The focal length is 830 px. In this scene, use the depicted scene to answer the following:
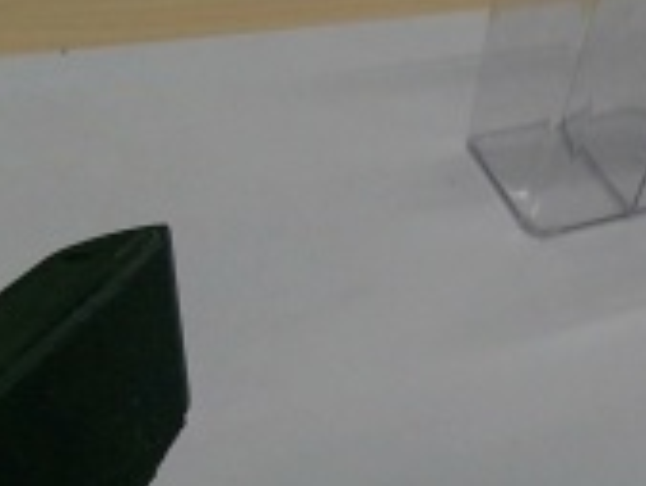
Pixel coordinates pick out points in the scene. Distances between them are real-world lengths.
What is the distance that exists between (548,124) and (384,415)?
4.19 inches

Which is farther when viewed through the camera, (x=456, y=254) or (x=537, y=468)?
(x=456, y=254)

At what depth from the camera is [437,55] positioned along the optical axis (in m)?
0.363

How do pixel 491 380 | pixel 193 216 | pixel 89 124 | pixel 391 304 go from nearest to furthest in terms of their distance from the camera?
pixel 491 380
pixel 391 304
pixel 193 216
pixel 89 124

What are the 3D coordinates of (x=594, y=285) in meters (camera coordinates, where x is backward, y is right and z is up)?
(-0.271, 0.092, -0.014)

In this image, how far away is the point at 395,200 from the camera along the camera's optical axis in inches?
11.68

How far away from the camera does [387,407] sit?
0.775 ft

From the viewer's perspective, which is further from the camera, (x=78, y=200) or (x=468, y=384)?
(x=78, y=200)

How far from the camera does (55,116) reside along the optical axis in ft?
1.057

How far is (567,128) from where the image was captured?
10.09 inches

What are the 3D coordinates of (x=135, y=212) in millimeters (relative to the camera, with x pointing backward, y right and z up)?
(-288, -59, 10)

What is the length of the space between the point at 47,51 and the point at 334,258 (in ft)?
0.608

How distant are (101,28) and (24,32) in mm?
31

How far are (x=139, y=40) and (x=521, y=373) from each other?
0.243m

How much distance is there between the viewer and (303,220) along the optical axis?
0.945 feet

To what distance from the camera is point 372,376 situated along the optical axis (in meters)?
0.244

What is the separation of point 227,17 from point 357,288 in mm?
197

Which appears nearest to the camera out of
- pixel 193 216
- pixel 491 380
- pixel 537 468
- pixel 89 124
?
pixel 537 468

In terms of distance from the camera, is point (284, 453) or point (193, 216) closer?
point (284, 453)

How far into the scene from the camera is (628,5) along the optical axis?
0.743 ft

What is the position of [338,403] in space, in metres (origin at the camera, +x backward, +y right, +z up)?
(-0.237, 0.005, -0.045)

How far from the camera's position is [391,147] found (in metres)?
0.317

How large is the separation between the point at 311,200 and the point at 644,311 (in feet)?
0.395
